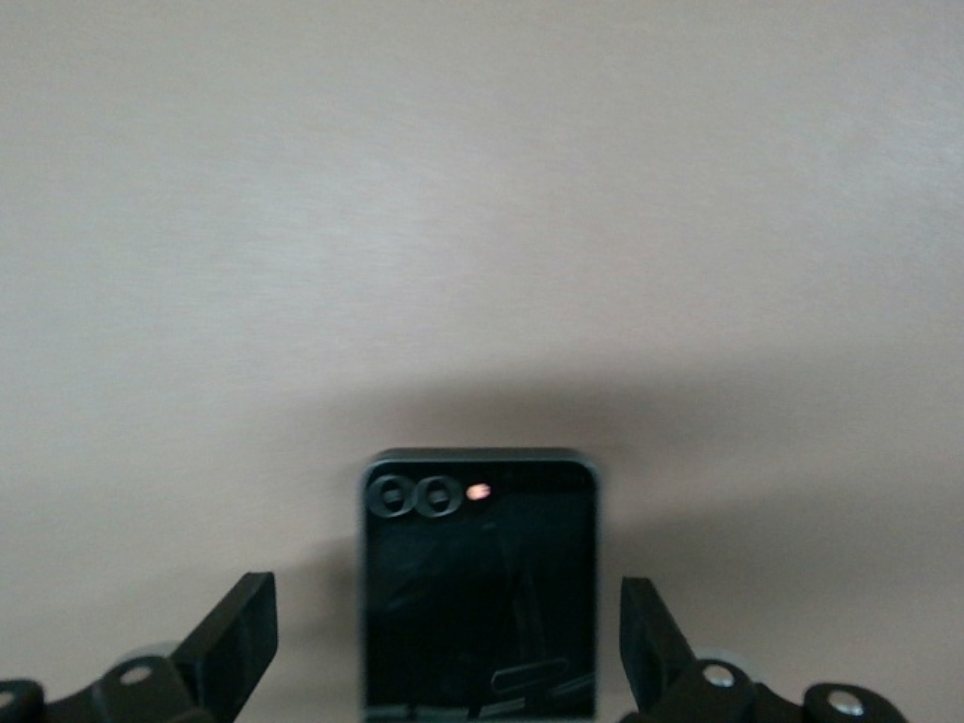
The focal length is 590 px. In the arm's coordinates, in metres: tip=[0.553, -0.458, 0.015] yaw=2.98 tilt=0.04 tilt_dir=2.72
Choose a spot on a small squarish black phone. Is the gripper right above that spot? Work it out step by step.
Small squarish black phone: pixel (479, 603)
Spot straight below the gripper: (450, 587)
Error right in the picture ≈ 0.008 m
Error up in the picture ≈ -0.005 m
Picture right, in the arm's axes = (cos(yaw), sin(yaw)) = (cos(2.98), sin(2.98)) = (-0.987, 0.161)
Picture up, in the arm's axes = (-sin(yaw), cos(yaw)) = (-0.161, -0.987)
Move = error right × picture right + error up × picture up = 0.008 × (-0.987, 0.161) + (-0.005) × (-0.161, -0.987) = (-0.007, 0.006) m
New position = tip + move = (0.553, -0.458) + (-0.007, 0.006) = (0.546, -0.452) m
Distance to move = √((-0.007)² + 0.006²) = 0.009 m
Lined up (within 0.02 m)? 0.009 < 0.02, so yes
